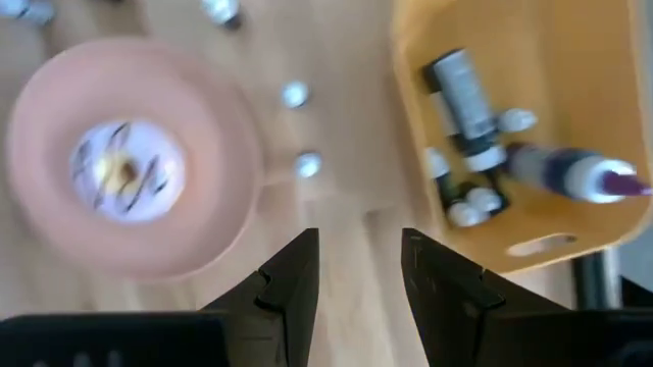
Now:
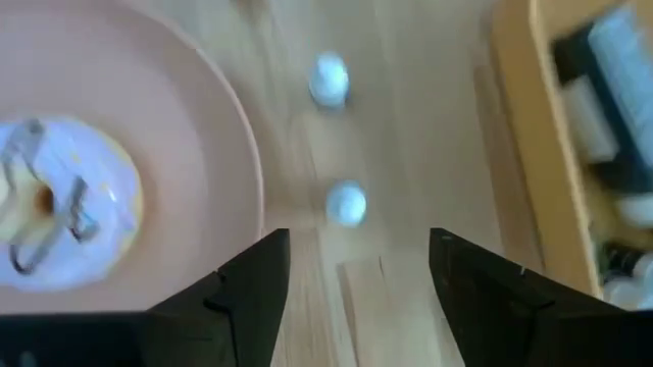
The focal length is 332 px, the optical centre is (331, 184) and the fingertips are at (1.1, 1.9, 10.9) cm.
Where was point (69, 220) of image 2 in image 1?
[147, 182]
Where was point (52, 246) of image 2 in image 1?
[139, 196]
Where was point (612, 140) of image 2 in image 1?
[454, 125]
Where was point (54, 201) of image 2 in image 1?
[137, 170]
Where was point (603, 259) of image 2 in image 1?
[452, 193]
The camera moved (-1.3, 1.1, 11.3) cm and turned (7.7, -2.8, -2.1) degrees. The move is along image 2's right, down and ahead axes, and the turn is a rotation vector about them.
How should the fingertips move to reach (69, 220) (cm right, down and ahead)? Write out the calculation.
Same point in image 1: (147, 182)
Lens distortion: small
With the camera's turn undone = (147, 182) rotated by (-7.7, 2.8, 2.1) degrees = (166, 220)
Disparity in x = 166 - 69 = 97 px
Pixels from centre = 166 - 331 = -165 px
Depth = (focal length * move right - pixels from centre * move ahead) / disparity = (332 * (-1.3) - (-165) * 11.3) / 97 = (-431.6 - (-1864.5)) / 97 = 1432.9 / 97 = 14.8 cm
Right of the camera ≈ -11.9 cm
Down from the camera ≈ 1.6 cm
From the fingertips = (right, down, depth) - fingertips = (-11.9, 1.6, 14.8) - (1.1, 1.9, 10.9) = (-13.0, -0.3, 3.9) cm
Is that point where the fingertips would close? no
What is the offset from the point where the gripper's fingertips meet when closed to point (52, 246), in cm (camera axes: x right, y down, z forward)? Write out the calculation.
Same point in image 1: (139, 196)
Lens distortion: small
With the camera's turn undone = (139, 196) rotated by (-7.7, 2.8, 2.1) degrees = (157, 234)
Disparity in x = 157 - 52 = 105 px
Pixels from centre = 157 - 331 = -174 px
Depth = (focal length * move right - pixels from centre * move ahead) / disparity = (332 * (-1.3) - (-174) * 11.3) / 105 = (-431.6 - (-1966.2)) / 105 = 1534.6 / 105 = 14.6 cm
Right of the camera ≈ -12.4 cm
Down from the camera ≈ 2.8 cm
From the fingertips = (right, down, depth) - fingertips = (-12.4, 2.8, 14.6) - (1.1, 1.9, 10.9) = (-13.5, 0.9, 3.7) cm
Is that point where the fingertips would close? no
